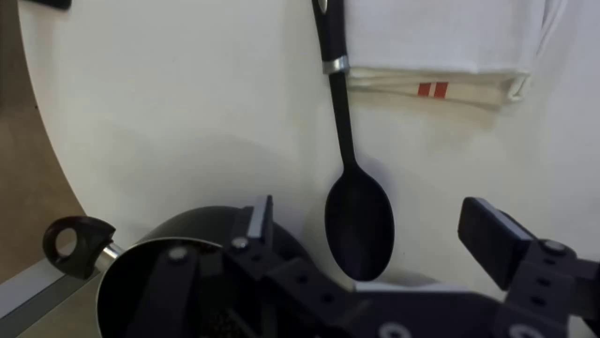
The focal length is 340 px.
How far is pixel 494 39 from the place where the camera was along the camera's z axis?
29.2 centimetres

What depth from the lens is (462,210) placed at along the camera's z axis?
161 millimetres

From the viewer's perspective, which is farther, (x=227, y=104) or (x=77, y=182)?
(x=77, y=182)

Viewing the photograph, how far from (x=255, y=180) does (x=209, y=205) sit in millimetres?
71

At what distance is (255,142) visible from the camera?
381mm

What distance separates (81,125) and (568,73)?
0.521 metres

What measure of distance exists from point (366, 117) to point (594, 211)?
0.758 feet

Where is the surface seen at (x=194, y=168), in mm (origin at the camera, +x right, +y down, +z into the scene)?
(-123, 0, 408)

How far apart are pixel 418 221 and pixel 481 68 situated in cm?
16.3

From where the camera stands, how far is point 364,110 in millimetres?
347

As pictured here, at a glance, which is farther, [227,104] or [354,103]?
[227,104]

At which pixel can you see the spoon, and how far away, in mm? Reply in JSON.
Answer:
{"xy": [346, 145], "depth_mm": 348}

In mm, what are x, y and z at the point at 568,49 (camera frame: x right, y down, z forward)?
(232, -103, 296)

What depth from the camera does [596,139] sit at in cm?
31.0

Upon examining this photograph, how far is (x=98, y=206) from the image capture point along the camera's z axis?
0.459 m

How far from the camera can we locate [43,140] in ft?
4.409

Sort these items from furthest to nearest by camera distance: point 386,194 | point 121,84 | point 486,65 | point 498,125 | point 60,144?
point 60,144 → point 121,84 → point 386,194 → point 498,125 → point 486,65

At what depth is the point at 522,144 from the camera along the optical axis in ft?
1.063
